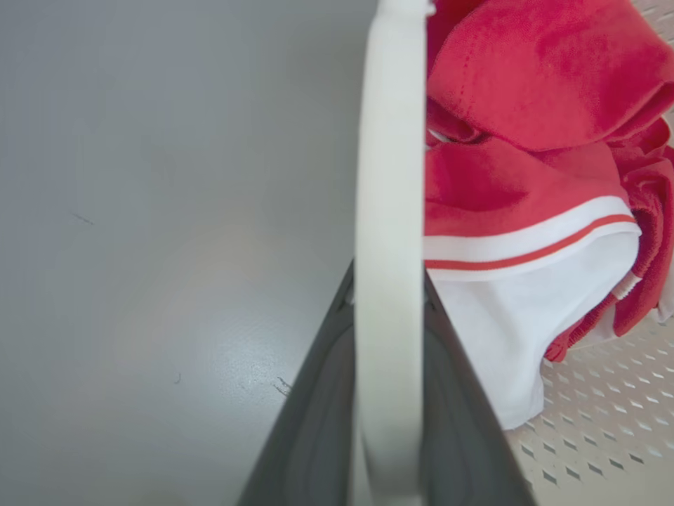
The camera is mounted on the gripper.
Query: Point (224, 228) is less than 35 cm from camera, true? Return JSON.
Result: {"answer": true}
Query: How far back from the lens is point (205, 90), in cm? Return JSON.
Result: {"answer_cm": 21.5}
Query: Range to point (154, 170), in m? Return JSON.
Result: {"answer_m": 0.219}
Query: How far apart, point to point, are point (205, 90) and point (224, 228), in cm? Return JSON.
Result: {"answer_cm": 8.6}
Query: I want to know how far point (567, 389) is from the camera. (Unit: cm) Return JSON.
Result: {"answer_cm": 18.6}
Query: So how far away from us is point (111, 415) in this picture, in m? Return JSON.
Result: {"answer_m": 0.234}
